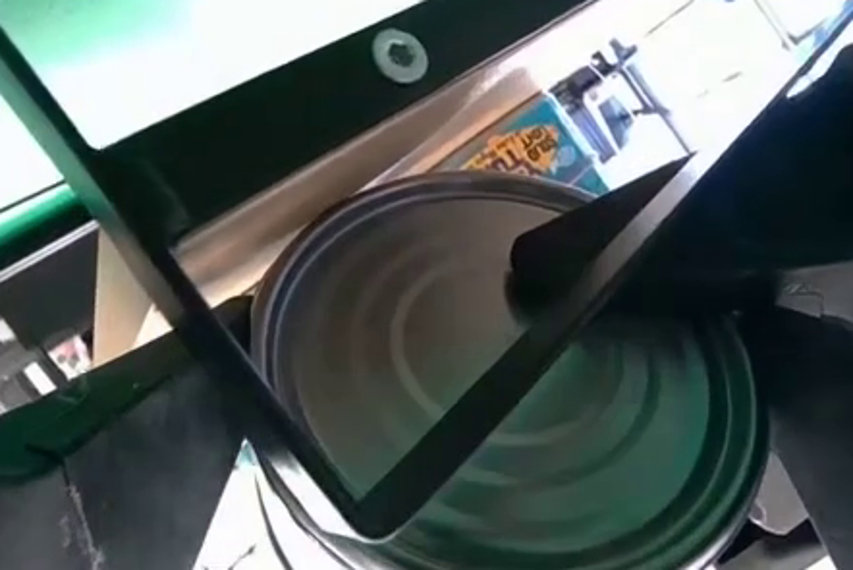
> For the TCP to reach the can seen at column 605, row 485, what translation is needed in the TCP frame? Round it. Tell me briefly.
About 1 cm right, 1 cm down and 3 cm back.
